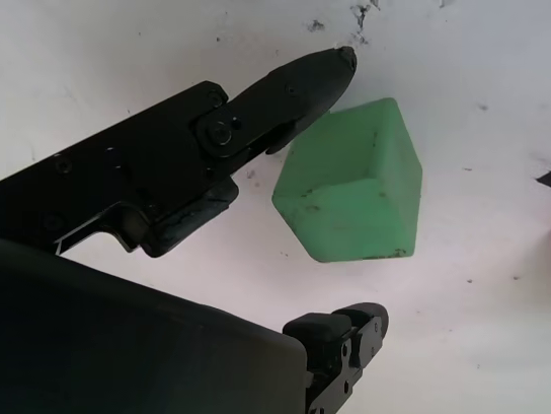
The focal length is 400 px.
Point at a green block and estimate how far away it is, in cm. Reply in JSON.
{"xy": [347, 192], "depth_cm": 14.4}
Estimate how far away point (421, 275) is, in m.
0.258
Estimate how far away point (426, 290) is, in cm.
27.0
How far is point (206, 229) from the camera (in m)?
0.286
